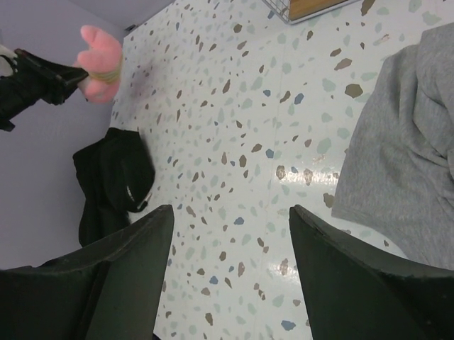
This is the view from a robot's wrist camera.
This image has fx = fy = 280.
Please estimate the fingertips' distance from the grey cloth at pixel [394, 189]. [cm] I'd put it at 18.9 cm.
